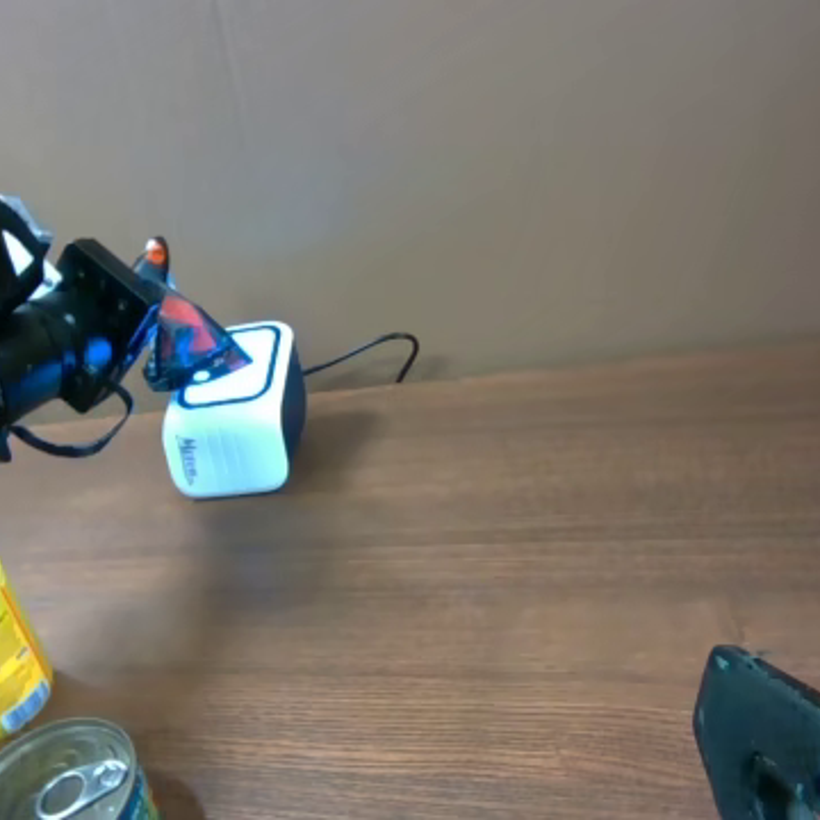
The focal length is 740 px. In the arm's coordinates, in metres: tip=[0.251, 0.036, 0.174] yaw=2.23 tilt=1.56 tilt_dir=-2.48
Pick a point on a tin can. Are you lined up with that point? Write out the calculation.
Tin can: pixel (67, 775)
Spot straight below the gripper: below the picture
Error right in the picture ~ -0.145 m
Error up in the picture ~ 0.130 m
Picture right, in the arm's axes = (cos(yaw), sin(yaw)) = (cos(2.23), sin(2.23)) = (-0.612, 0.790)
Picture up, in the arm's axes = (-sin(yaw), cos(yaw)) = (-0.790, -0.612)
Move = error right * picture right + error up * picture up = -0.145 * (-0.612, 0.790) + 0.130 * (-0.790, -0.612) = (-0.014, -0.194) m
Target = tip + move = (0.251, 0.036) + (-0.014, -0.194) = (0.237, -0.158) m
Distance to move = sqrt((-0.014)**2 + (-0.194)**2) = 0.195 m
Lined up (within 0.02 m)? 0.195 >= 0.02, so no
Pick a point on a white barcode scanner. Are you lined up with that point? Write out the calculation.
White barcode scanner: pixel (235, 417)
Spot straight below the gripper: below the picture
Error right in the picture ~ -0.106 m
Error up in the picture ~ 0.388 m
Picture right, in the arm's axes = (cos(yaw), sin(yaw)) = (cos(2.23), sin(2.23)) = (-0.612, 0.790)
Picture up, in the arm's axes = (-sin(yaw), cos(yaw)) = (-0.790, -0.612)
Move = error right * picture right + error up * picture up = -0.106 * (-0.612, 0.790) + 0.388 * (-0.790, -0.612) = (-0.242, -0.321) m
Target = tip + move = (0.251, 0.036) + (-0.242, -0.321) = (0.009, -0.285) m
Distance to move = sqrt((-0.242)**2 + (-0.321)**2) = 0.402 m
Lined up (within 0.02 m)? 0.402 >= 0.02, so no
